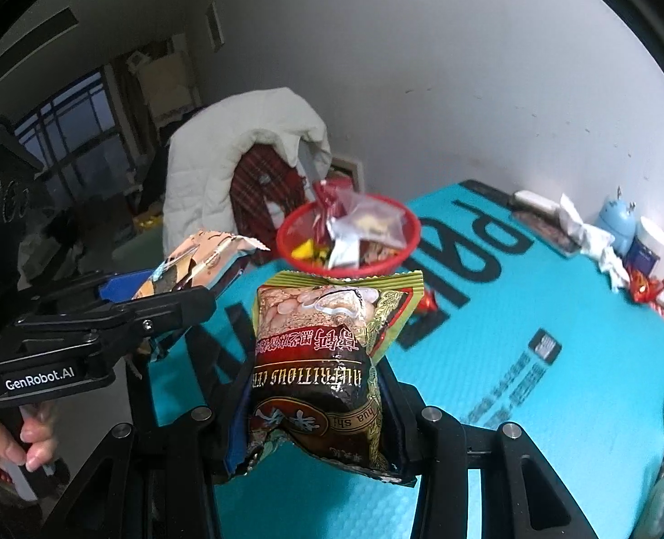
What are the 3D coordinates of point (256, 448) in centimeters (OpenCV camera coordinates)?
(-2.5, 6.0, 7.7)

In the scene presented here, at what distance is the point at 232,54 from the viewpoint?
1327 mm

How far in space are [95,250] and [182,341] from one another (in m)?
3.255

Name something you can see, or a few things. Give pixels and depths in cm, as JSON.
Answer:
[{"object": "peanut packet", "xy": [323, 354], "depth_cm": 8.2}, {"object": "red basket", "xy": [294, 241], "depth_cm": 36.9}]

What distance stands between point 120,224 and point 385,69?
3451 mm

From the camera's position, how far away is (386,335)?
98mm

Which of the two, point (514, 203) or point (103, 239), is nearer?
point (514, 203)

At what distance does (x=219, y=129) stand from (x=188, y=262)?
28.96 inches

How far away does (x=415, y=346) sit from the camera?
0.267 m

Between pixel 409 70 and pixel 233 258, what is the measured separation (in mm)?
705

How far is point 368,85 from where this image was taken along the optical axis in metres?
0.706

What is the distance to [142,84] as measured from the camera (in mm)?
1840

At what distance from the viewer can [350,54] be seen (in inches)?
26.72

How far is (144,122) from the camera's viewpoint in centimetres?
220.1

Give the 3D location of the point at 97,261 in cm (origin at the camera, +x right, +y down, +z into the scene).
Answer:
(-243.7, -13.5, 216.7)

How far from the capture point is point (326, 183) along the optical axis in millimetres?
361

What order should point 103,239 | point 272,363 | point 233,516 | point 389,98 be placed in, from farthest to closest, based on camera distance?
point 103,239 > point 389,98 > point 233,516 > point 272,363
